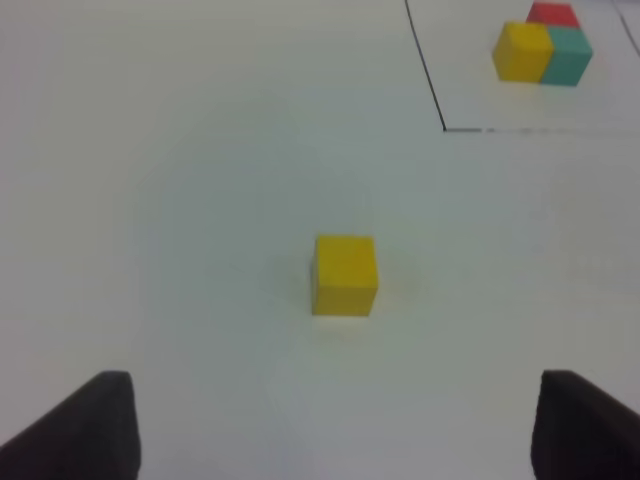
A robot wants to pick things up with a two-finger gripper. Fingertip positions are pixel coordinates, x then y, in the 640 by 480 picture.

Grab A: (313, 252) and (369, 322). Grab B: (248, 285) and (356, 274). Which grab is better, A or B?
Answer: A

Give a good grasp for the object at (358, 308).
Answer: [[294, 283], [384, 287]]

